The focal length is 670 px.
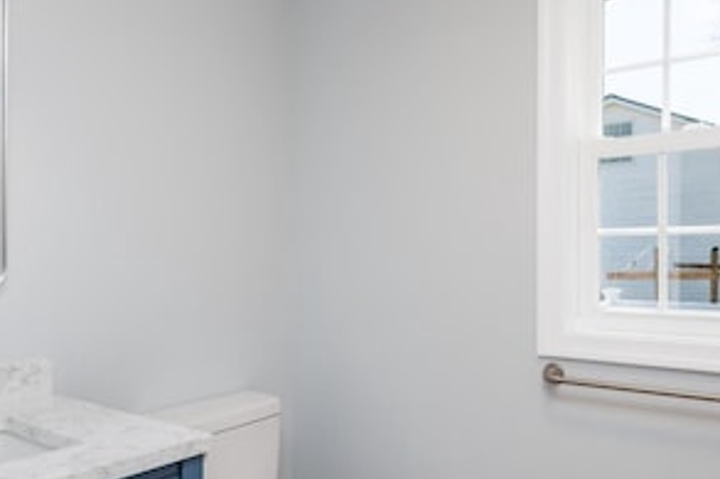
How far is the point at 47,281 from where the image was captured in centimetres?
159

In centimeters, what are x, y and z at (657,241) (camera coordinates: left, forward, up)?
(-78, 181, -1)

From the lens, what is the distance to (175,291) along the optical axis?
192cm

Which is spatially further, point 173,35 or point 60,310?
point 173,35

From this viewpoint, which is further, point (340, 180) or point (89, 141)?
point (340, 180)

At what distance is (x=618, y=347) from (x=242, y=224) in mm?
1175

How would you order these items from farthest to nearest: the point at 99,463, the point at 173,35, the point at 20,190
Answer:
1. the point at 173,35
2. the point at 20,190
3. the point at 99,463

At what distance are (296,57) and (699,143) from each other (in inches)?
52.1

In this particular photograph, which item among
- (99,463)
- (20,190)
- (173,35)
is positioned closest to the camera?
(99,463)

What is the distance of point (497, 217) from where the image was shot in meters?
1.92

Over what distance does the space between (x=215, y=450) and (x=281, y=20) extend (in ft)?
4.78

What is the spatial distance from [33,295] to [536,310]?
1.30 meters

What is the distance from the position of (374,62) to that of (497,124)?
1.59 feet

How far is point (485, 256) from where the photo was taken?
76.3 inches

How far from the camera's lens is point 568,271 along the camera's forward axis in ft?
5.98

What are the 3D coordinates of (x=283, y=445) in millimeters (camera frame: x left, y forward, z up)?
(275, 2314, -733)

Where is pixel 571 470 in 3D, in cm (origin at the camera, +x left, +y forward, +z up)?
(-55, 178, -62)

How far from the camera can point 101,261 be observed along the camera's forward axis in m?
1.72

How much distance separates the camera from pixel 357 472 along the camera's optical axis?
85.0 inches

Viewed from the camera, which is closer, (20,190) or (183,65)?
(20,190)

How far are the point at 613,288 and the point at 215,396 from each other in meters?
1.20

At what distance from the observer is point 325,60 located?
2302 millimetres

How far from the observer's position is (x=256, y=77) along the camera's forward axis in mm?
2234
